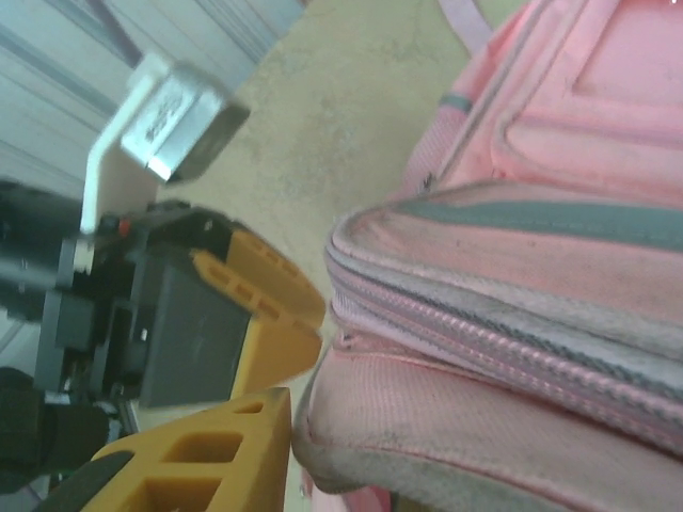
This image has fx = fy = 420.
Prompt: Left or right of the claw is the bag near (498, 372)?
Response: Right

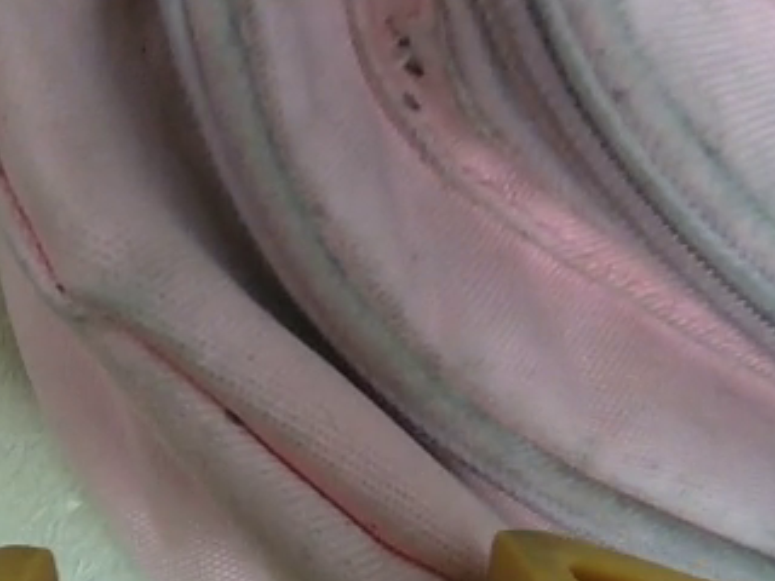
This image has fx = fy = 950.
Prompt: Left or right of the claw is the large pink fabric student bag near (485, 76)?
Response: Right

